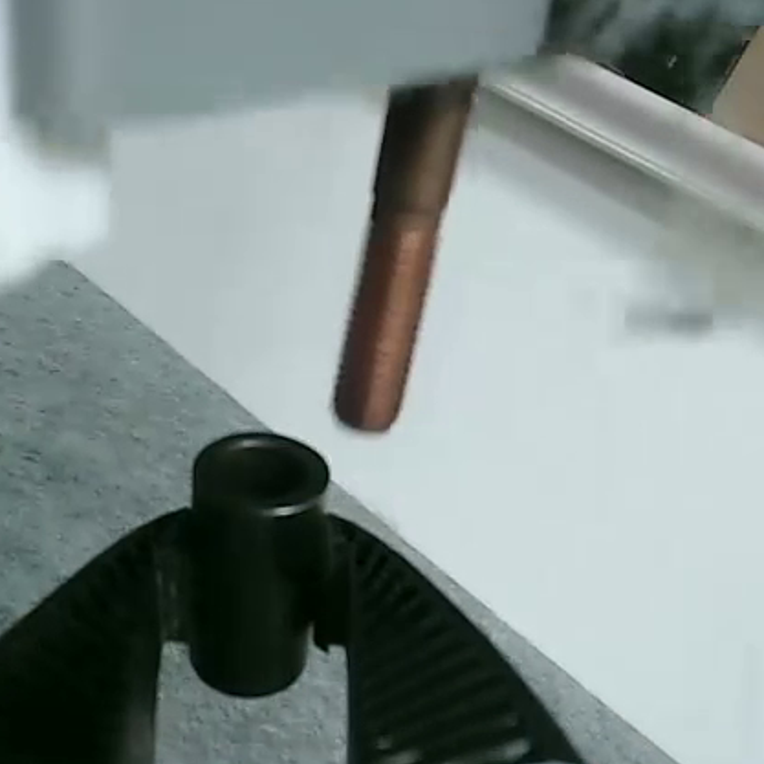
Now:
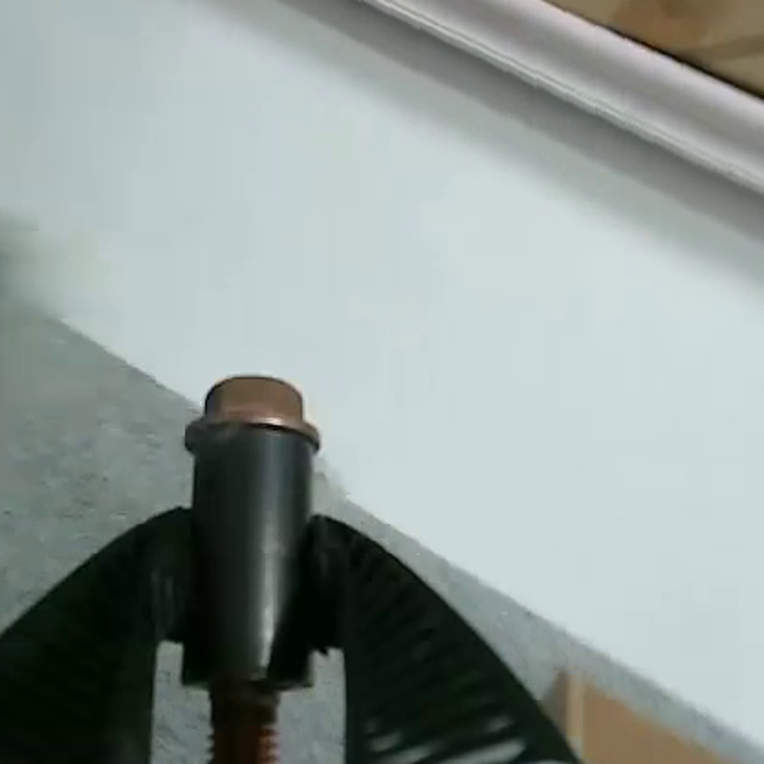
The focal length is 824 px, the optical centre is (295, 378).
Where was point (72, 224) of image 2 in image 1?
[266, 317]
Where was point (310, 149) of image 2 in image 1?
[507, 271]
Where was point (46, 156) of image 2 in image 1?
[252, 253]
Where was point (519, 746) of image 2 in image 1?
on the gripper
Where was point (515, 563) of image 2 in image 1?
[686, 722]
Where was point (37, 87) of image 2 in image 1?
[253, 191]
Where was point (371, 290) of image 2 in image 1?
[555, 414]
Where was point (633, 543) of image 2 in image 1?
out of view
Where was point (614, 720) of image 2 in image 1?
out of view
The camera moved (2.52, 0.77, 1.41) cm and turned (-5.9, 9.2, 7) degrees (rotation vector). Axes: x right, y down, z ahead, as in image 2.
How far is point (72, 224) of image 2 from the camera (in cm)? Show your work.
Match in image 1: (266, 317)
Lens distortion: small
Without the rotation = (266, 317) rotated by (5.9, -9.2, -7) degrees = (118, 241)
Parallax in x = 118 - 72 = 46 px
Pixels from centre = 118 - 295 = -177 px
Depth = (focal length * move right - pixels from centre * move ahead) / parallax = (824 * 2.52 - (-177) * 1.41) / 46 = (2076.48 - (-249.57)) / 46 = 2326.05 / 46 = 50.6 cm
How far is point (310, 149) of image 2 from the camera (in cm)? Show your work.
Match in image 1: (507, 271)
Lens distortion: small
Without the rotation = (507, 271) rotated by (5.9, -9.2, -7) degrees = (354, 170)
Parallax in x = 354 - 310 = 44 px
Pixels from centre = 354 - 295 = 59 px
Depth = (focal length * move right - pixels from centre * move ahead) / parallax = (824 * 2.52 - 59 * 1.41) / 44 = (2076.48 - 83.19) / 44 = 1993.29 / 44 = 45.3 cm
